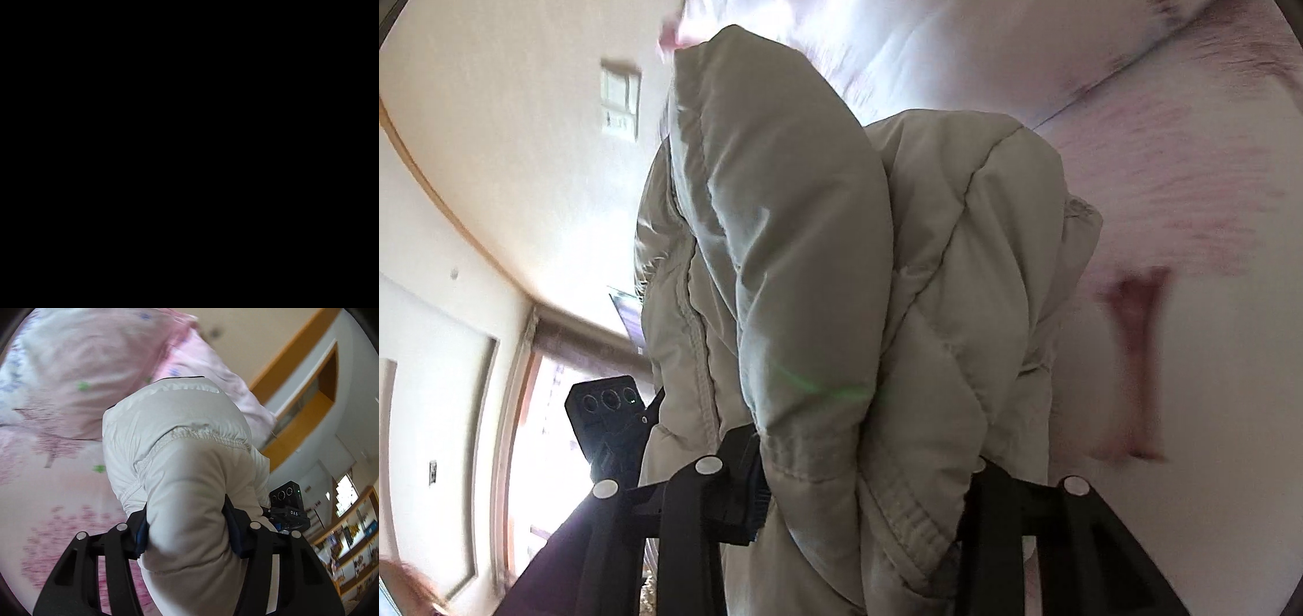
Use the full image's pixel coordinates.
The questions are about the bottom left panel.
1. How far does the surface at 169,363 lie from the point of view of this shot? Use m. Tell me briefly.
It's 0.306 meters away.
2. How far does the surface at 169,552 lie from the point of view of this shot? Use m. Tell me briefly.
It's 0.073 meters away.
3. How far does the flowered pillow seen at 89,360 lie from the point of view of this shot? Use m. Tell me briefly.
It's 0.179 meters away.
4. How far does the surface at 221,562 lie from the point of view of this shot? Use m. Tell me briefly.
It's 0.074 meters away.
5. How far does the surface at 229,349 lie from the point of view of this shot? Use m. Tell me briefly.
It's 0.363 meters away.
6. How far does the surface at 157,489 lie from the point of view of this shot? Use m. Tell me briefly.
It's 0.092 meters away.
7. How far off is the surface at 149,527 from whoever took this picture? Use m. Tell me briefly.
0.084 meters, roughly.
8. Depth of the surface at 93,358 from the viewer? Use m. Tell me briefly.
0.181 meters or so.
